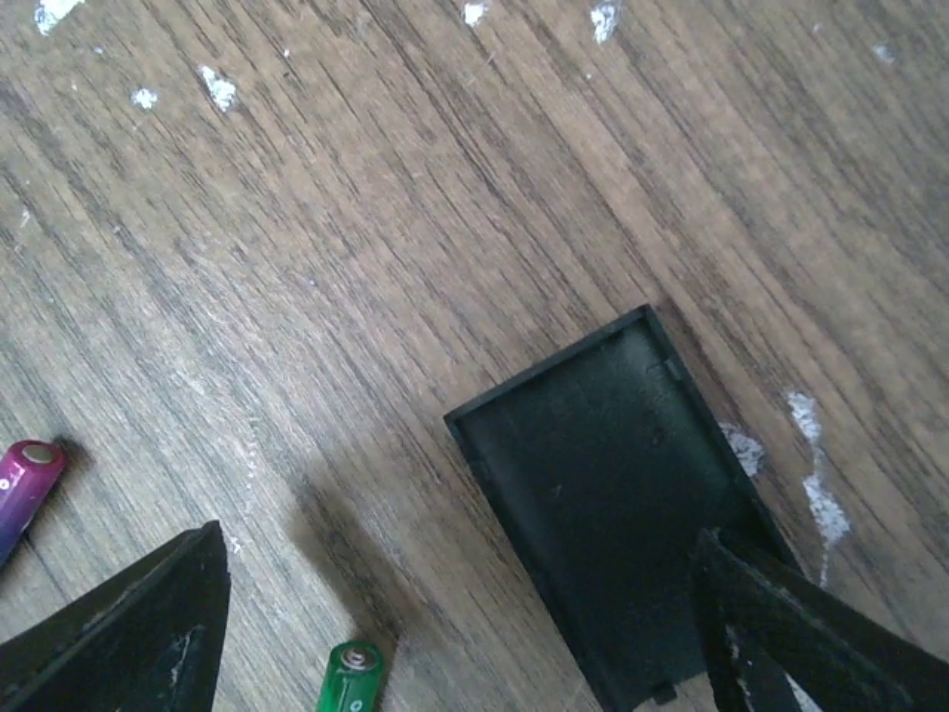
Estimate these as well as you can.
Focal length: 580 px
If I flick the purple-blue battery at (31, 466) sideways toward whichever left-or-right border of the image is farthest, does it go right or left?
right
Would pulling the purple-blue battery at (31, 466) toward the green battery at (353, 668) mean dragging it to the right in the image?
yes
